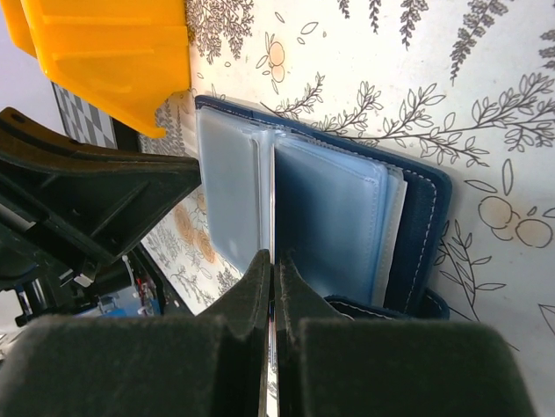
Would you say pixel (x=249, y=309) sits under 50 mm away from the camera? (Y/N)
N
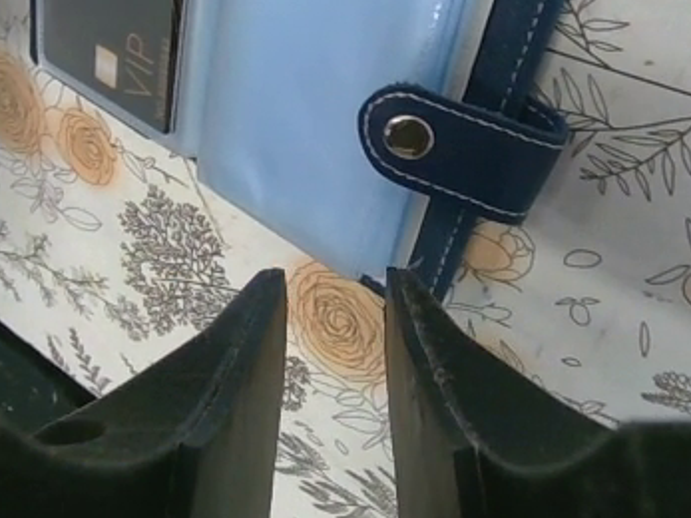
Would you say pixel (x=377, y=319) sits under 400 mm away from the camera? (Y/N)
Y
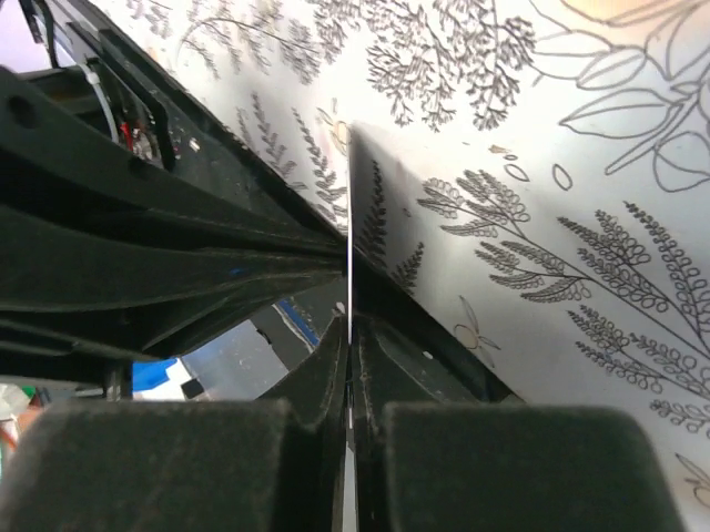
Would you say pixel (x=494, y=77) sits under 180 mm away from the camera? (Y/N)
Y
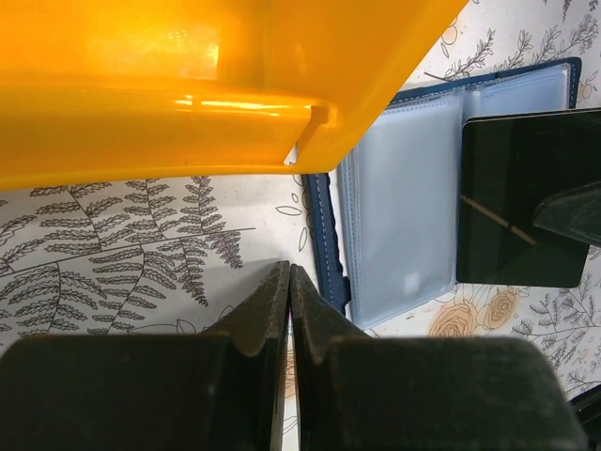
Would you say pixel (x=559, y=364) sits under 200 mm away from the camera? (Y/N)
N
